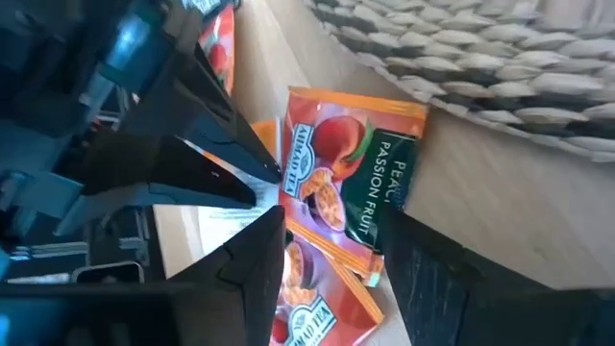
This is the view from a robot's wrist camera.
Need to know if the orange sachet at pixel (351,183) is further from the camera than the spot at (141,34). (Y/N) Y
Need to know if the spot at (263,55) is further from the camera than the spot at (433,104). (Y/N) Y
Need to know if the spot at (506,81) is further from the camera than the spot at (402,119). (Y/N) N
